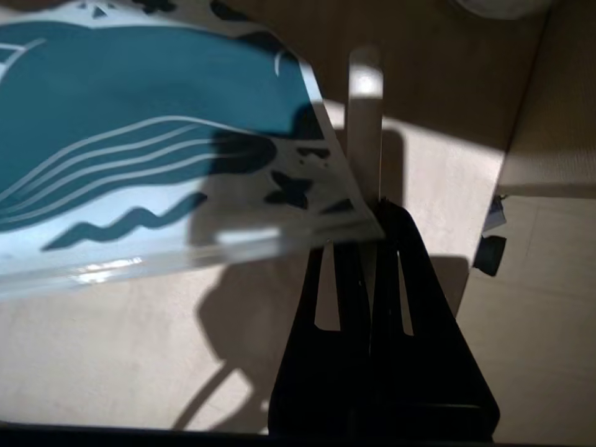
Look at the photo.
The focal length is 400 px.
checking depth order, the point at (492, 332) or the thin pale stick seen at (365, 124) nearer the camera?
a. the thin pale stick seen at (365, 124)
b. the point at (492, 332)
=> a
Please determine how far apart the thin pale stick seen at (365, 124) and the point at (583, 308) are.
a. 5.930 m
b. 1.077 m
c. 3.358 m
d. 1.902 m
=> b
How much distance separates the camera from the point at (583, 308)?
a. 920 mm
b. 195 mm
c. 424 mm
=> a
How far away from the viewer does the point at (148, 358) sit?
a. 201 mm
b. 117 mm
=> a
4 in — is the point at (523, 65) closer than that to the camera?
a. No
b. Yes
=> a
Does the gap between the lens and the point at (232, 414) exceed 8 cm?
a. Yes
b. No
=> a
